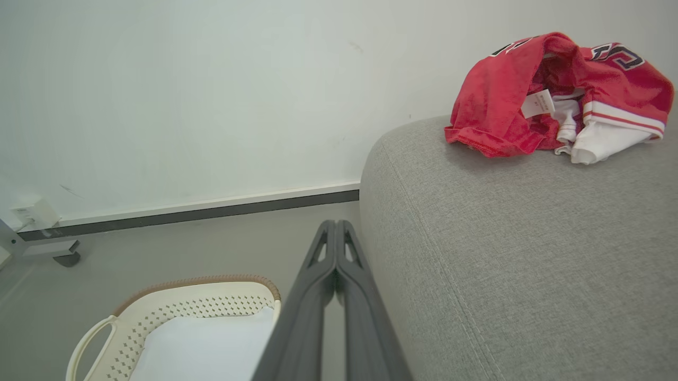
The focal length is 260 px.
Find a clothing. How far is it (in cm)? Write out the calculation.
Pixel: (610, 90)
Edges: (556, 152), (563, 35)
Size in the image = sqrt((563 - 556)^2 + (152 - 35)^2) = 117 px
Actual size ≈ 11.7 cm
Depth = focal length * actual size / size in the image = 260 * 11.7 / 117 = 26.0 cm
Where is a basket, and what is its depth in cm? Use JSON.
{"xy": [226, 295], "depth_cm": 49.1}
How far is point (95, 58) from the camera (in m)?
0.55
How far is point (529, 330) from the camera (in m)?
0.17
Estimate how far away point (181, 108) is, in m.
0.64
